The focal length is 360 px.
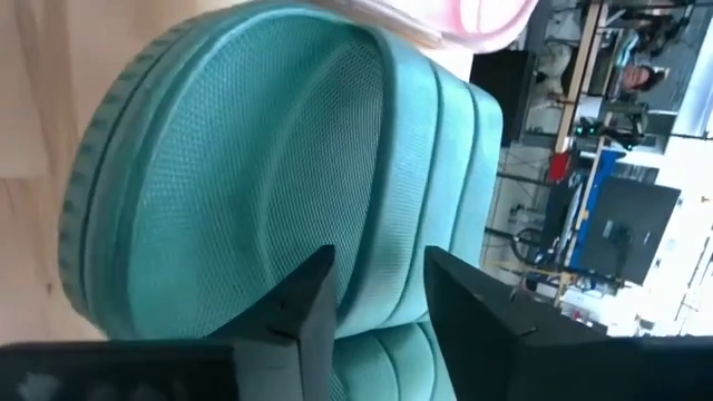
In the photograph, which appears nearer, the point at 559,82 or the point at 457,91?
the point at 457,91

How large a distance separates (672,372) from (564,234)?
9.791 feet

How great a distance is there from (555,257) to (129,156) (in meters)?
2.97

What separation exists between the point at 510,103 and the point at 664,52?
1531mm

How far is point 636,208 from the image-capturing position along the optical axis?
2410mm

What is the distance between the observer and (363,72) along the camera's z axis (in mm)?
113

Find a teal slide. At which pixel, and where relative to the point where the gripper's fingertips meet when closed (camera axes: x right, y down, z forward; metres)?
[256,166], offset (-0.039, -0.028, -0.005)

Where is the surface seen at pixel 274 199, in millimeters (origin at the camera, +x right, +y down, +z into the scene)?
(-24, 1, 110)

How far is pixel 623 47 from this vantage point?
2.25 metres

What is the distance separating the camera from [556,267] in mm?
2576

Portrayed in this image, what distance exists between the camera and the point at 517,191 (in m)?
3.37

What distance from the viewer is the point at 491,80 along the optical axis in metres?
2.28

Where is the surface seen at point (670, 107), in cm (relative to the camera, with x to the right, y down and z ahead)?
(237.9, -68.3, 271.7)

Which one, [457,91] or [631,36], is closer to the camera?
[457,91]

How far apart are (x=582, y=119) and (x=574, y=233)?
813 millimetres

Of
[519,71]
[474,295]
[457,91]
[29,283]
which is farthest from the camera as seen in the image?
[519,71]

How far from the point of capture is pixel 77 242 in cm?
8.3

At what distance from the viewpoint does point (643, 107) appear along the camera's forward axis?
2284mm
